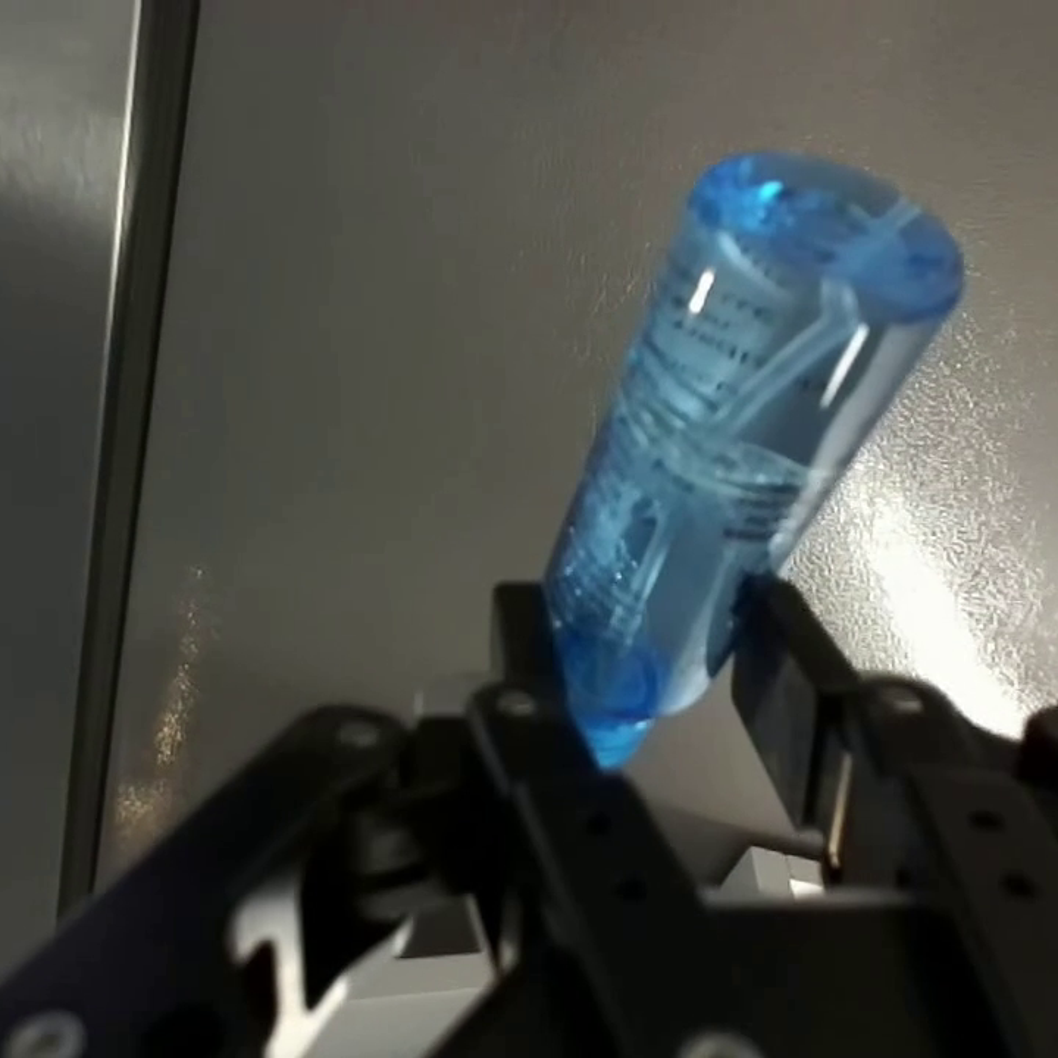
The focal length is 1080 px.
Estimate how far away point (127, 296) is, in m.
0.429
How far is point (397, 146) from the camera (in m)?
0.391
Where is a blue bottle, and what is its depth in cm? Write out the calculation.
Pixel: (720, 426)
Endpoints: (614, 389), (814, 519)
Size in pixels = √((814 - 614)² + (519 - 389)²) = 239 px
True size ≈ 3.2 cm
Distance from the camera = focal length × true size / size in pixels = 1080 × 3.2 / 239 = 14.5 cm
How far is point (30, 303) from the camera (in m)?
0.431
